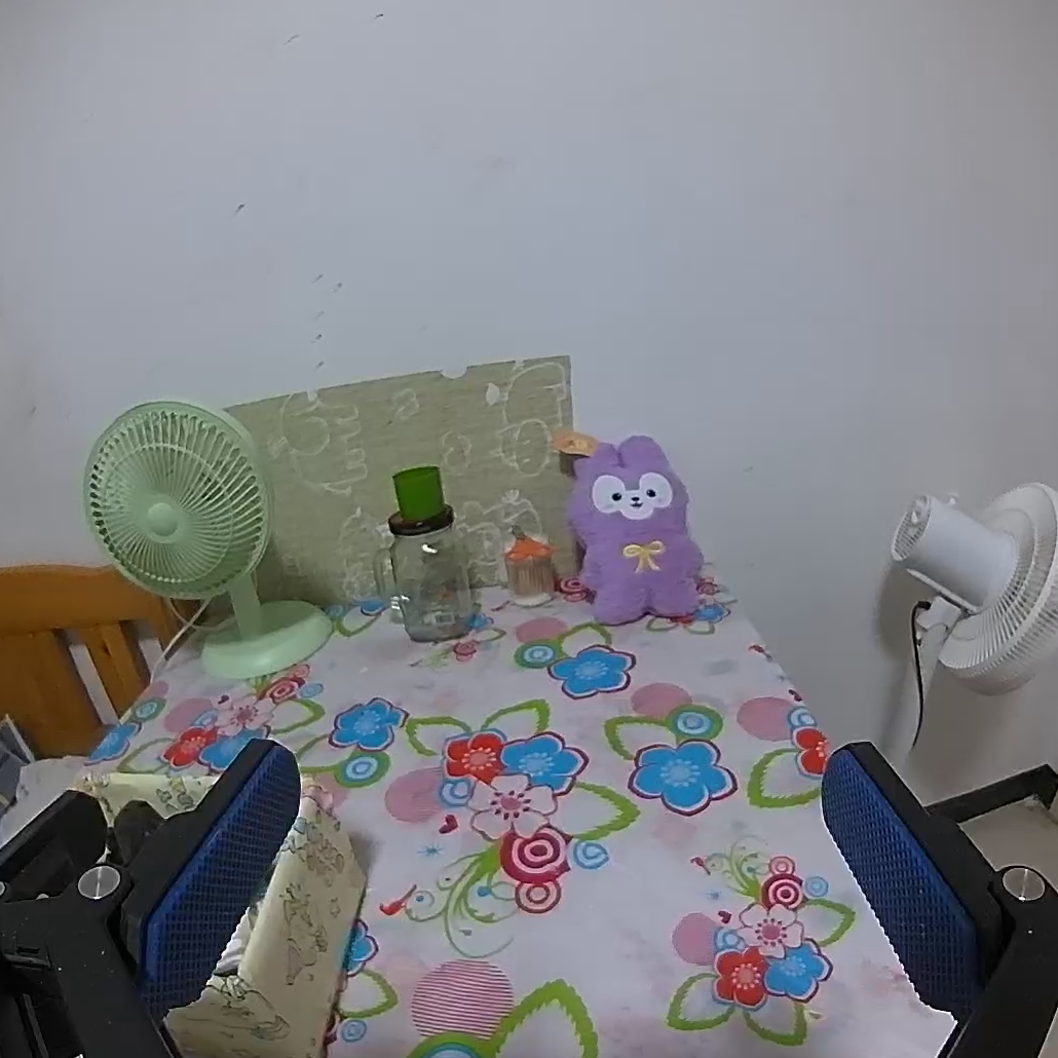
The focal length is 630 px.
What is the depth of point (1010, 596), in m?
0.64
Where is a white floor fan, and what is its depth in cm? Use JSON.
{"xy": [1012, 573], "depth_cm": 64.7}
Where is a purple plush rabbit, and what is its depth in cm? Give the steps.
Pixel: (629, 504)
Opposite edges: (580, 541), (686, 521)
Span in the image = √((686 − 580)² + (541 − 521)²) = 108 px
Actual span ≈ 12.3 cm
Distance from the camera = focal length × actual span / span in the image = 630 × 12.3 / 108 = 71.8 cm
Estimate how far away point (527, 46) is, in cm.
57.4
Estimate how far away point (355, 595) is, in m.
0.83
